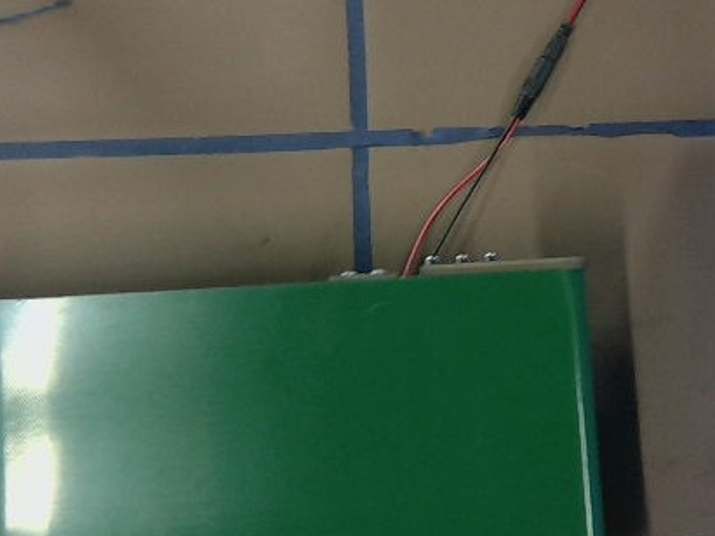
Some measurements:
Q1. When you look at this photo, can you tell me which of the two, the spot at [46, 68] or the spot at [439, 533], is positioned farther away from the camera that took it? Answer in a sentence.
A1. Between the spot at [46, 68] and the spot at [439, 533], the object deeper in the scene is the spot at [46, 68].

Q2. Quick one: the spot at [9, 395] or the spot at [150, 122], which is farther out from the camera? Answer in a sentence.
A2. As for the spot at [150, 122] and the spot at [9, 395], the farther away is the spot at [150, 122].

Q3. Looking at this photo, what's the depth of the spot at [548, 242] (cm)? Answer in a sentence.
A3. Measured from the camera, the spot at [548, 242] is 45.5 centimeters away.

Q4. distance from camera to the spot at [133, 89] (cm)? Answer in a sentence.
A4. The range from the camera to the spot at [133, 89] is 48.0 centimeters.

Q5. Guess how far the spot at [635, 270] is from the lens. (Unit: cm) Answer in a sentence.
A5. The camera is separated from the spot at [635, 270] by 45.0 centimeters.

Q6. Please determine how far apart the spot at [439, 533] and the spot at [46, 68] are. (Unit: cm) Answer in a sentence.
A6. The actual distance between the spot at [439, 533] and the spot at [46, 68] is close to 34.0 centimeters.

